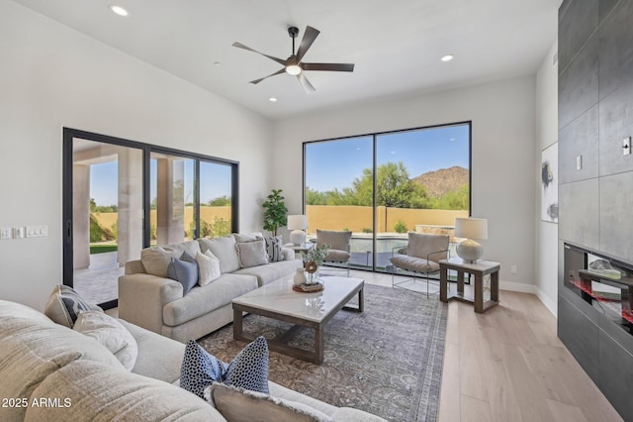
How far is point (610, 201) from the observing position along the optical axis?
6.04ft

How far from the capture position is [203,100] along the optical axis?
4.61 meters

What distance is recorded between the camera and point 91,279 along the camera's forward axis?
3412 millimetres

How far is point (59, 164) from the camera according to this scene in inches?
118

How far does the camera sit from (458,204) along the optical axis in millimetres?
4641

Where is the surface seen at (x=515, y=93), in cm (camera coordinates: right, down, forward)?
(308, -181, 412)

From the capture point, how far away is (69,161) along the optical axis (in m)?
3.08

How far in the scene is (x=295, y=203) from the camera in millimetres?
6168

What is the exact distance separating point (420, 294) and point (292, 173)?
372cm

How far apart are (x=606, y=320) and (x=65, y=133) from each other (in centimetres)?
534

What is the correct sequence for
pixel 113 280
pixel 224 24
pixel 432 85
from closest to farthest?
1. pixel 224 24
2. pixel 113 280
3. pixel 432 85

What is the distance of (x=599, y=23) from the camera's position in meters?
1.98

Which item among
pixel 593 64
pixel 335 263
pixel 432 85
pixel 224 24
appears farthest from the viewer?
pixel 335 263

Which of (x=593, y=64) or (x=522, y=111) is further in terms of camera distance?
(x=522, y=111)

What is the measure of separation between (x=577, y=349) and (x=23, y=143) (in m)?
5.59

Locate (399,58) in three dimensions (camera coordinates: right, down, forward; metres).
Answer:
(1.12, -2.06, 3.62)

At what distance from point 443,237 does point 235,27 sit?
13.3 feet

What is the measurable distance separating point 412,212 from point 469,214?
3.03 ft

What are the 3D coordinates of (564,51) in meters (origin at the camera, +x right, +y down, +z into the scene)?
(2.40, -1.55, 2.59)

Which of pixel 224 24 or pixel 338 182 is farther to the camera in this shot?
pixel 338 182

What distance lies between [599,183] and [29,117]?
17.1 feet

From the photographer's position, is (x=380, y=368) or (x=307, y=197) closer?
(x=380, y=368)

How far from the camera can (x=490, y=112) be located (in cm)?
432
